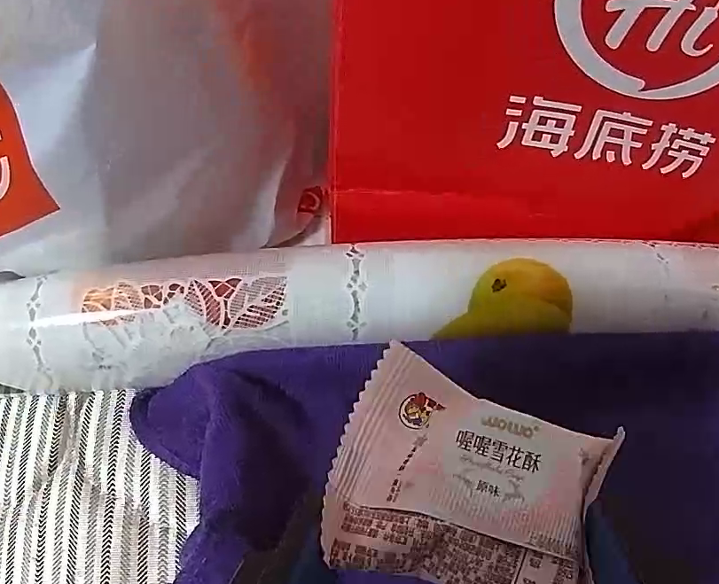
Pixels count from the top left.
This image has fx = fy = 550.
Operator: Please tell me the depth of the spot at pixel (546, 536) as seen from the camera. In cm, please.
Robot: about 10.1 centimetres
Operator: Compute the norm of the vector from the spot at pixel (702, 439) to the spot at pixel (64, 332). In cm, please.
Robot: about 26.8 centimetres
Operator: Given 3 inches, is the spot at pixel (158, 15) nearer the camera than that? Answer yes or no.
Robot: no
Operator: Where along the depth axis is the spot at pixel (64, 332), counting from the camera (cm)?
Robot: about 17.9 centimetres
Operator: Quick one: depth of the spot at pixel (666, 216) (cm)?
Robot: about 23.1 centimetres
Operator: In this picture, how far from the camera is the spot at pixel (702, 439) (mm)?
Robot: about 202 millimetres
